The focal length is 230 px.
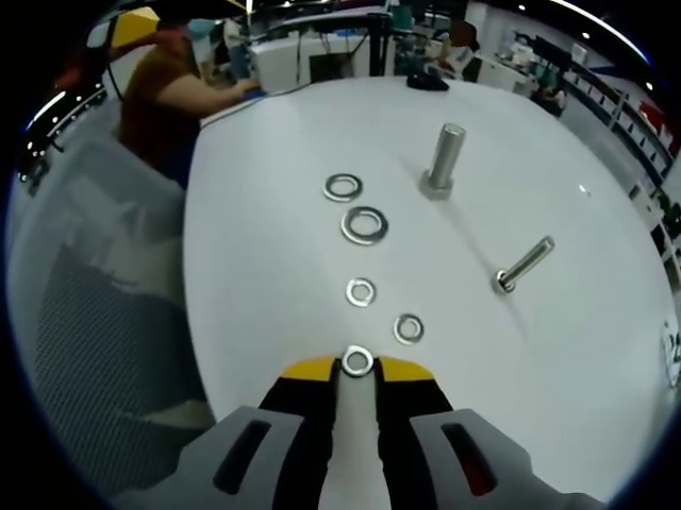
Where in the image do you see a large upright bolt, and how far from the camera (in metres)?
(442, 159), 0.158 metres

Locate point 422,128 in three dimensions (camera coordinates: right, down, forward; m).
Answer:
(0.101, -0.180, 0.258)

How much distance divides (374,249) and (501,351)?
119 mm

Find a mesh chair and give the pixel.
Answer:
(97, 277)

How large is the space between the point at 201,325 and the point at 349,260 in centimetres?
11.8

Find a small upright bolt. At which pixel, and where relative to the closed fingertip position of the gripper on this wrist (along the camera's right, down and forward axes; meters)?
[524,265], offset (0.109, -0.058, -0.012)

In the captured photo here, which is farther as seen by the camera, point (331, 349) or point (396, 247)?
point (396, 247)

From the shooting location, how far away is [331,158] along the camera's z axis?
21.7cm

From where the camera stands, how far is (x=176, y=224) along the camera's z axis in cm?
19.1

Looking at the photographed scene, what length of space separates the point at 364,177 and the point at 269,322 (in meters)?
0.149

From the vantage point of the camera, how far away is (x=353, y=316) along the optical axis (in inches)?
5.40

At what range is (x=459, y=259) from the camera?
156 millimetres

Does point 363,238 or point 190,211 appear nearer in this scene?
point 363,238

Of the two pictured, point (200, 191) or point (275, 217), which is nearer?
point (275, 217)

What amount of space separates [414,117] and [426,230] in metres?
0.218

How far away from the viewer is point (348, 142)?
23.3 cm

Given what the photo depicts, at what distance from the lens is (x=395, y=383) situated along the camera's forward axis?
8.1 cm

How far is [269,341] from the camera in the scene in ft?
0.422

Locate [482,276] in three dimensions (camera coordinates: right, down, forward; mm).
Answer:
(101, 13, 148)

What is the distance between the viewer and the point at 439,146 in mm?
152
